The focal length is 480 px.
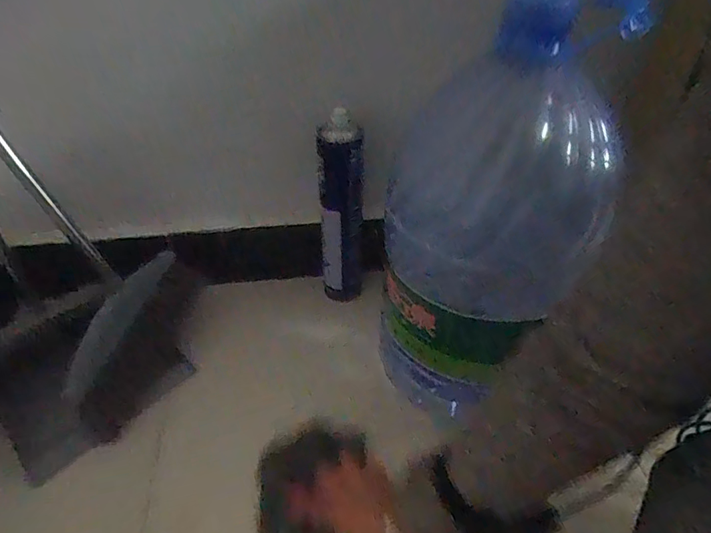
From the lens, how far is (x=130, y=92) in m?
0.462

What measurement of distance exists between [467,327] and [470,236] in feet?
0.337

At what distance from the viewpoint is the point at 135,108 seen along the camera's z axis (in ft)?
1.617

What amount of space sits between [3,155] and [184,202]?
0.709 ft

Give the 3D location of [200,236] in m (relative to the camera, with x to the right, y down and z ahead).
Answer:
(-0.246, -0.047, 0.759)

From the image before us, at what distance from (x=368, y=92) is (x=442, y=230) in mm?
265

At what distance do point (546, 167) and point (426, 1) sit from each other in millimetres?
285

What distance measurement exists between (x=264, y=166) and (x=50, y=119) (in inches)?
10.06

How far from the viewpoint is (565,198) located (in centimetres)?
42.7

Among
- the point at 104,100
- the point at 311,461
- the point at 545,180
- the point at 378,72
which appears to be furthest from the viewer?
the point at 378,72

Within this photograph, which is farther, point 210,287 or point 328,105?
point 210,287

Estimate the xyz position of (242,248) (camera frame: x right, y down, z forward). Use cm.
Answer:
(-18.3, -3.0, 77.6)

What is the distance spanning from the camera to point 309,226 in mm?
767

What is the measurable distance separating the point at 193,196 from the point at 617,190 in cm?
53.4

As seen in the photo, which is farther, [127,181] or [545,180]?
[127,181]

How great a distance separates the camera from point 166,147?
57.6cm

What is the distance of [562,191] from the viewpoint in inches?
16.71

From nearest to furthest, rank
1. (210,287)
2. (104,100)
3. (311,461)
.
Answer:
1. (104,100)
2. (311,461)
3. (210,287)

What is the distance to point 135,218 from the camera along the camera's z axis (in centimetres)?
72.2

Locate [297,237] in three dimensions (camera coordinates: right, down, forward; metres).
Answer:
(-0.093, -0.047, 0.774)

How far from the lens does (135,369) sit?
2.077 ft

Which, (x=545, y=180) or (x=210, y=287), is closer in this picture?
(x=545, y=180)

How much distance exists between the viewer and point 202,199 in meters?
0.697
